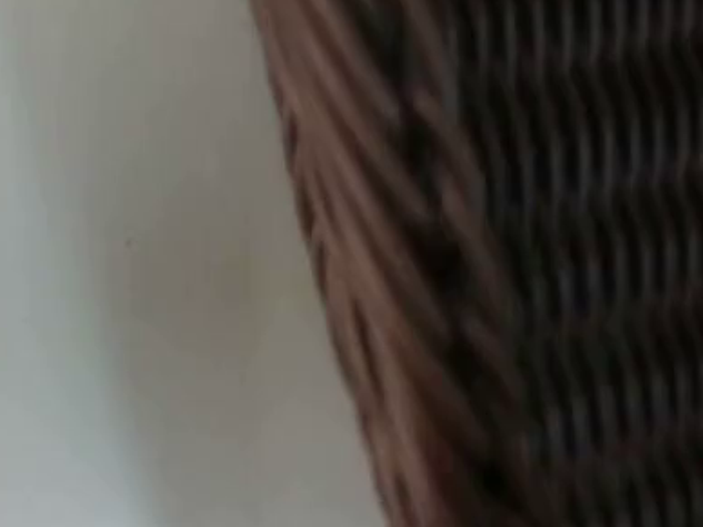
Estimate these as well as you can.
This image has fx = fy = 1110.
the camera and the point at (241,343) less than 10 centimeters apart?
no

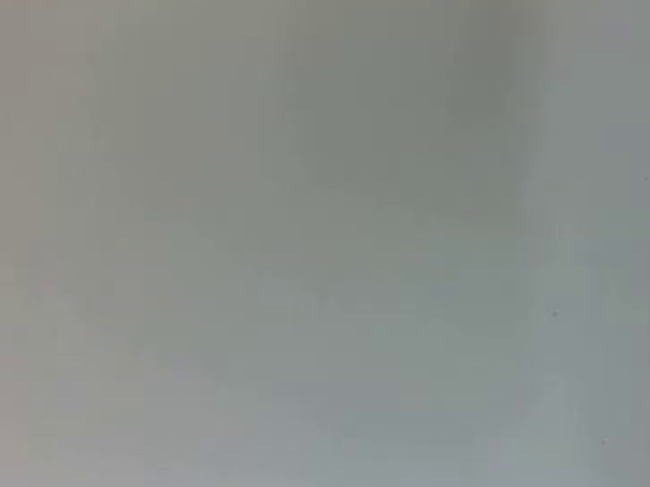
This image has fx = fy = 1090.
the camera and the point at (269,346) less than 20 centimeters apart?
no

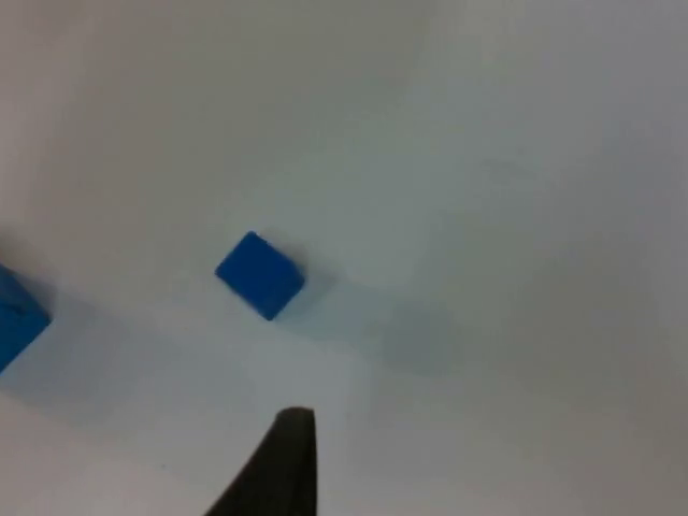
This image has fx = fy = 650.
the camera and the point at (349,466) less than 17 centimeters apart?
no

